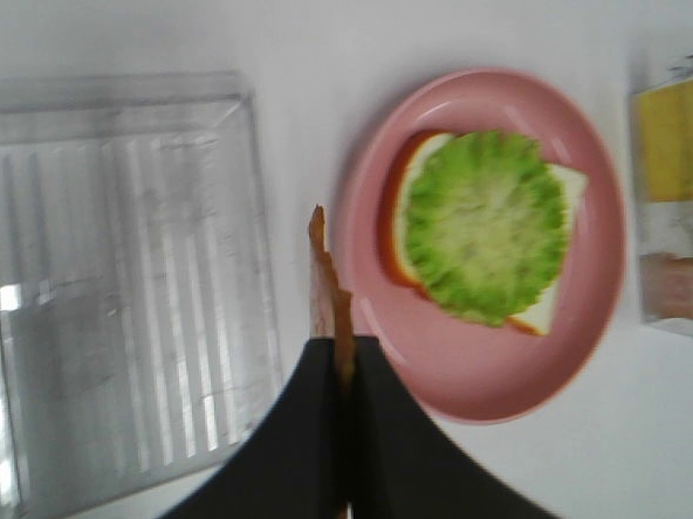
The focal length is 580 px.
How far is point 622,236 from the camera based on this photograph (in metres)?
0.389

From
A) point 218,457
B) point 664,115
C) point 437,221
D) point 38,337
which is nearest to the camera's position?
point 38,337

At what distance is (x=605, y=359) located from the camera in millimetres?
436

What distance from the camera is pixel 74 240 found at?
0.905 ft

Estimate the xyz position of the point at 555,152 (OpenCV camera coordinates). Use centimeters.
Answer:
(13.9, -7.1, 38.5)

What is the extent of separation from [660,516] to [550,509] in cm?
11.8

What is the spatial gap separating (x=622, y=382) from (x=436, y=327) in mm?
178

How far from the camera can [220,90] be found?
0.994 feet

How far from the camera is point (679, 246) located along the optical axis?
0.412 m

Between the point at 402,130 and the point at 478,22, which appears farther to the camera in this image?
the point at 478,22

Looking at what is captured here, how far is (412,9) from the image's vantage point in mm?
351

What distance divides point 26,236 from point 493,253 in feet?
0.823

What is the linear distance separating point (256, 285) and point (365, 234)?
7.0 cm

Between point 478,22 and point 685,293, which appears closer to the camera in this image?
point 478,22

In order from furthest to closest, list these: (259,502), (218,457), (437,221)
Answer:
1. (437,221)
2. (218,457)
3. (259,502)

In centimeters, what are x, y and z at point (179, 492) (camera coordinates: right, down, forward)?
(-8.5, 11.8, 30.2)

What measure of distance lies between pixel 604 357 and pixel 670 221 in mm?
108

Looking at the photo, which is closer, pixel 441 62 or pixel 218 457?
pixel 218 457

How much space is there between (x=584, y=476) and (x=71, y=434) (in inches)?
13.51

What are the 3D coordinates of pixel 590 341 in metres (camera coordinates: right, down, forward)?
(0.159, 0.053, 0.386)

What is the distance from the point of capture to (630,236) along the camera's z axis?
444mm

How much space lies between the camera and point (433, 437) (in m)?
0.081

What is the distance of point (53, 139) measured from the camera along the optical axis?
0.270 m
